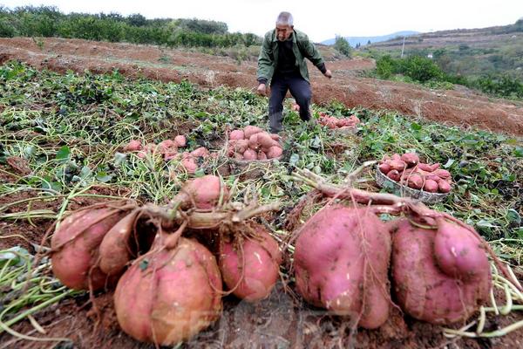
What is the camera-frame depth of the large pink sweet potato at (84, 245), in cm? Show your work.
Edge pixels: (87, 208), (87, 289)
Actual size parallel to the image plane ≈ 31.5 cm
Apparent size = 289 - 208 = 81 px
Focal length ≈ 330 px
Distance from the camera = focal length · actual size / apparent size = 330 · 31.5 / 81 = 128.3 cm
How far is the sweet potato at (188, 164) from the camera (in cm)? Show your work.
Edge pixels: (181, 165), (197, 165)
Actual size parallel to the image plane ≈ 15.1 cm
Apparent size = 197 - 181 = 16 px
Distance from the camera = focal length · actual size / apparent size = 330 · 15.1 / 16 = 311.4 cm
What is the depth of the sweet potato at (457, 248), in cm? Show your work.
Edge pixels: (455, 223), (455, 277)
Actual size parallel to the image plane ≈ 19.8 cm
Apparent size = 277 - 223 = 54 px
Distance from the camera = focal length · actual size / apparent size = 330 · 19.8 / 54 = 121.0 cm
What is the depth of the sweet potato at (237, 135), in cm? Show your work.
Edge pixels: (229, 135), (244, 135)
Actual size parallel to the image plane ≈ 16.9 cm
Apparent size = 244 - 229 = 15 px
Distance from the camera = focal length · actual size / apparent size = 330 · 16.9 / 15 = 371.8 cm
